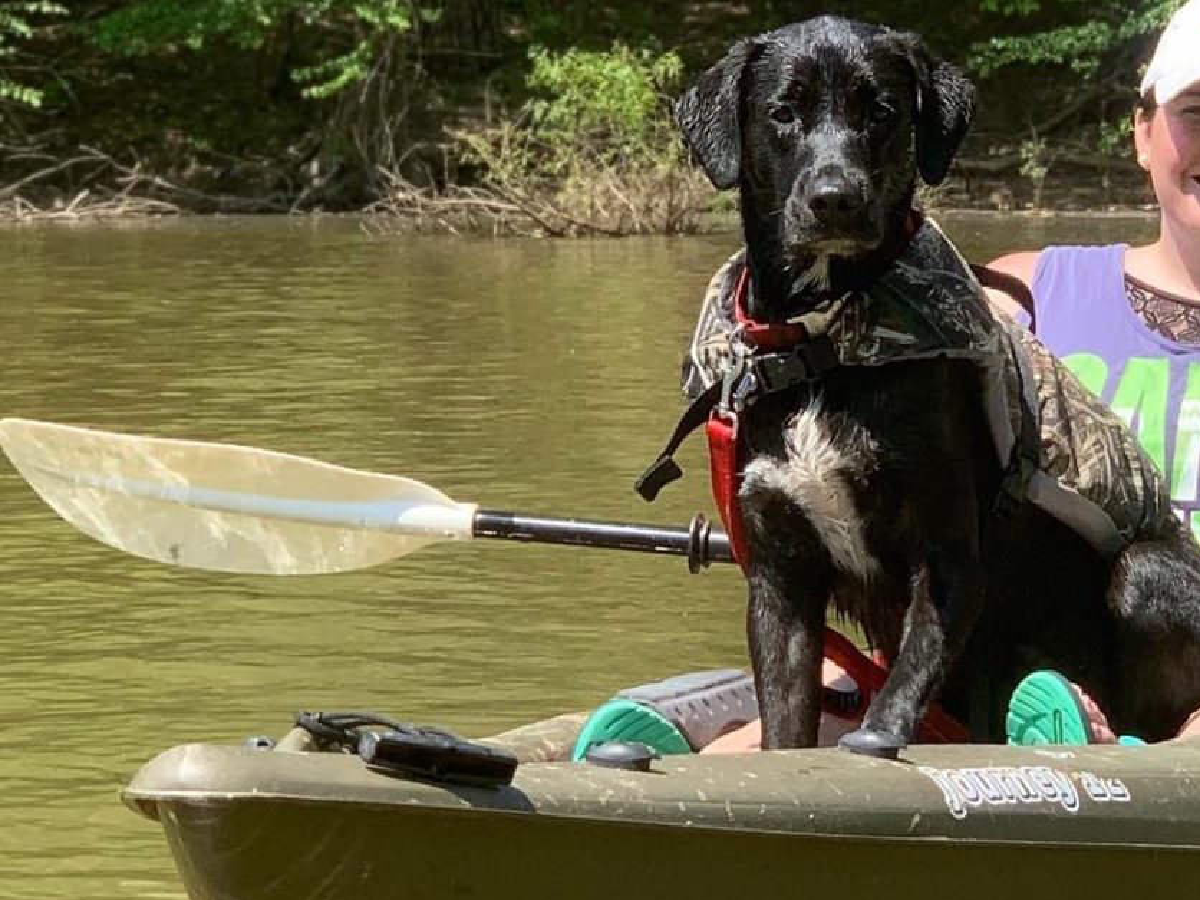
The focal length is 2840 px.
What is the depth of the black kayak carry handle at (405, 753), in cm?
338.9
